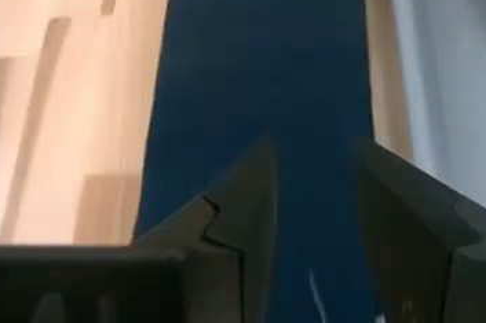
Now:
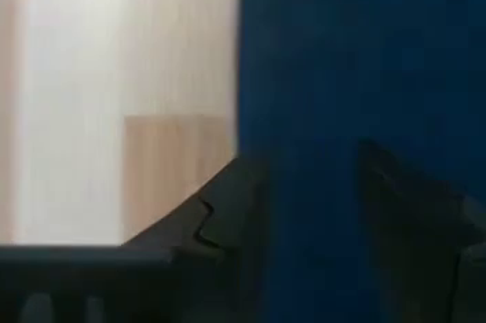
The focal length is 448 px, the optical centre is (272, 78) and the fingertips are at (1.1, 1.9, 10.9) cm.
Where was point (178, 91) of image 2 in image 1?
[114, 161]
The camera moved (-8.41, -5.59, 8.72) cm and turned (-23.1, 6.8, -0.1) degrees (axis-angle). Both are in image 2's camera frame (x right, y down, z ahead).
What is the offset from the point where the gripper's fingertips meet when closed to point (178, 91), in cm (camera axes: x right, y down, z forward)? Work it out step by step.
Same point in image 1: (114, 161)
Lens distortion: small
Without the rotation = (114, 161) rotated by (23.1, -6.8, 0.1) degrees = (49, -23)
Shift in x = 49 - 178 = -129 px
Pixels from centre = 49 - 272 = -223 px
Depth = (focal length * move right - pixels from centre * move ahead) / shift = (448 * (-8.41) - (-223) * 8.72) / (-129) = (-3767.68 - (-1944.56)) / (-129) = -1823.12 / (-129) = 14.1 cm
Right of the camera = (x - centre x) * depth / focal length = (178 - 272) * 14.1 / 448 = -3.0 cm
Down from the camera = (y - centre y) * depth / focal length = (91 - 78) * 14.1 / 448 = 0.4 cm
Offset = (right, down, depth) - fingertips = (-3.0, 0.4, 14.1) - (1.1, 1.9, 10.9) = (-4.1, -1.5, 3.2) cm
Would closing now pinch that exact spot? no
